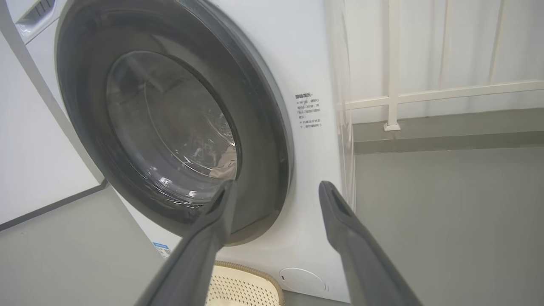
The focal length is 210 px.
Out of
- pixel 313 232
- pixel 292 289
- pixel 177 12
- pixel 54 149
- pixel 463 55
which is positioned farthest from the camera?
pixel 54 149

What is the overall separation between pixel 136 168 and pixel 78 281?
2.272 feet

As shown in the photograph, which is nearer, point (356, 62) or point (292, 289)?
point (292, 289)

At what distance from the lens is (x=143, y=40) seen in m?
0.292

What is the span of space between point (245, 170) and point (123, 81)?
0.293m

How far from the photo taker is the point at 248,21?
252 mm

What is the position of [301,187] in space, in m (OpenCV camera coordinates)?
(0.054, 0.032, 0.353)

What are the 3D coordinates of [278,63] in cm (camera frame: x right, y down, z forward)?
(1.1, -13.3, 26.6)

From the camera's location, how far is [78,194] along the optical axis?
1609 mm

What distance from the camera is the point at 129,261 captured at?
826mm

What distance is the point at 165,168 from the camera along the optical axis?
51.1 cm

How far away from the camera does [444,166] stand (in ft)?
2.889

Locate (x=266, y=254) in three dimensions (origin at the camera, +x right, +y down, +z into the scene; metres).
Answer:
(-0.009, 0.201, 0.487)

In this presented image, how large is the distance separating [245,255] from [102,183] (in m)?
1.724

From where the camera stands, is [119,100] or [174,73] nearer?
[174,73]

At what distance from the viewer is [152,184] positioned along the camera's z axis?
1.603 feet

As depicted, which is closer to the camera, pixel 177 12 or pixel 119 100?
pixel 177 12

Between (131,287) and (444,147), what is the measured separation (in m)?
1.434

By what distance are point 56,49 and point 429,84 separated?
55.19 inches

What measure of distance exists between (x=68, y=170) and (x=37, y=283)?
3.483ft

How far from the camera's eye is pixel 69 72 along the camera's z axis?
36.1 cm

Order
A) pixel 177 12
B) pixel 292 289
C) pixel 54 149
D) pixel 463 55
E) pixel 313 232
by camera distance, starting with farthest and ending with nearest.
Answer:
pixel 54 149
pixel 463 55
pixel 292 289
pixel 313 232
pixel 177 12

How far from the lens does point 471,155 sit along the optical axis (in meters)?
0.894
